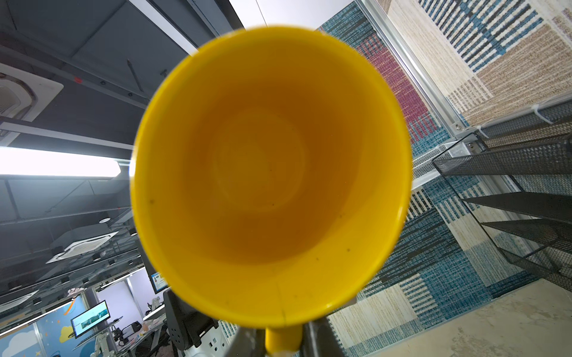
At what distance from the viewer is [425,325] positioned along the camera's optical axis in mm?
630

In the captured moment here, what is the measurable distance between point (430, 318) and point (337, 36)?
2.998ft

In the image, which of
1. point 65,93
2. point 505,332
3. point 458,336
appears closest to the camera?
point 505,332

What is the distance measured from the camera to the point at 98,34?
191.5cm

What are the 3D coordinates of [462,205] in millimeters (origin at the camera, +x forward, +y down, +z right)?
(616, 83, 551)

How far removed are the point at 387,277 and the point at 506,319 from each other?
0.862ft

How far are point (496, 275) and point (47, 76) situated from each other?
3261 millimetres

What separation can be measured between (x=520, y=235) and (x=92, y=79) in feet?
10.649

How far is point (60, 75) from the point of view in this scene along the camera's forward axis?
1.908 m

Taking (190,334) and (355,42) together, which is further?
(355,42)

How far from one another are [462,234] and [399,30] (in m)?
0.618

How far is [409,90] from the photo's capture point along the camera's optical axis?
65.0 cm

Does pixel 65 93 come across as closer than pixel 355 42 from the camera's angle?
No

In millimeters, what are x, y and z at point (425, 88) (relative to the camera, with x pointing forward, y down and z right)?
(623, -255, 444)

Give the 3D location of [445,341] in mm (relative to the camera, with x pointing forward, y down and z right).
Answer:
(511, 392, 415)

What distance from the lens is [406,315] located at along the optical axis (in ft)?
2.113

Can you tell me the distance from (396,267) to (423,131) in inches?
16.35

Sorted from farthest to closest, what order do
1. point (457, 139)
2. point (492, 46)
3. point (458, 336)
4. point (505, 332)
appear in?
point (457, 139)
point (458, 336)
point (505, 332)
point (492, 46)

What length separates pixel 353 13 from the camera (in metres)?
0.690

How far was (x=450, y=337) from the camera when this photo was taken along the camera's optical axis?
1.690 ft

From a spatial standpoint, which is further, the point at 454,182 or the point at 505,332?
the point at 454,182

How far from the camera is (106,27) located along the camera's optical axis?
6.303 feet

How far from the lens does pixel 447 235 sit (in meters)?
0.623
